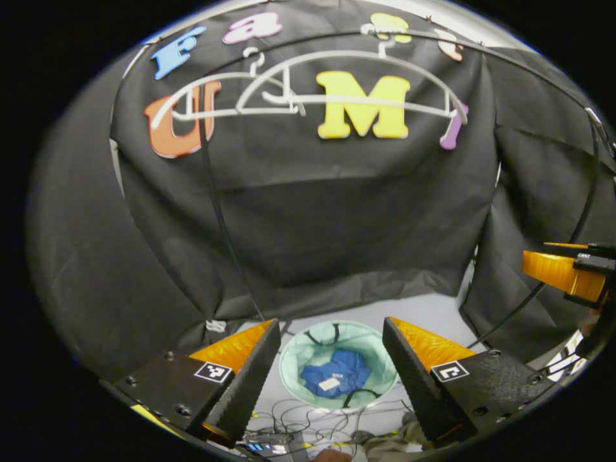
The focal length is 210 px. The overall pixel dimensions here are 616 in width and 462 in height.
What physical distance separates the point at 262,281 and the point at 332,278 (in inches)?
13.41

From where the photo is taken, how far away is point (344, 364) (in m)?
0.52

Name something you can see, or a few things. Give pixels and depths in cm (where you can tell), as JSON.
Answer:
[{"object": "blue garment", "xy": [335, 376], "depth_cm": 47.5}, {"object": "pale floor", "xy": [432, 310], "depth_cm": 99.8}, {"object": "curved black rail", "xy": [593, 186]}, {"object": "pale green laundry hamper", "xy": [296, 359]}]

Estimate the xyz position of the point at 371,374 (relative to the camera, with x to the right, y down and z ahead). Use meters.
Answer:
(0.181, 0.512, 0.470)

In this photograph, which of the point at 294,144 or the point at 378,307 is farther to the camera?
the point at 378,307

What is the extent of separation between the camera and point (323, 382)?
46.4cm

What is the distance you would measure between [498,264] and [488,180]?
52.2cm

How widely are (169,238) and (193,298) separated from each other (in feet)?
1.40

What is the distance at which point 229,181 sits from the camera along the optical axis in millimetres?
653

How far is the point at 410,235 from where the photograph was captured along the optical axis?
2.873 ft

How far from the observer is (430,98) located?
1.701 ft

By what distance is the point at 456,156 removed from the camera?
62.9cm

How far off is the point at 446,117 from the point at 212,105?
855 mm

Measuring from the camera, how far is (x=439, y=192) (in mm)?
741

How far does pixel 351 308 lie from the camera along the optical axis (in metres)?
1.12

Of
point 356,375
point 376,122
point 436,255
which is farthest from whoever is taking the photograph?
point 436,255

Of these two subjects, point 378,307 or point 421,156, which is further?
point 378,307

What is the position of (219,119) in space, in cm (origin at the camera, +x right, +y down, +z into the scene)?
(-30.5, -41.5, 53.7)
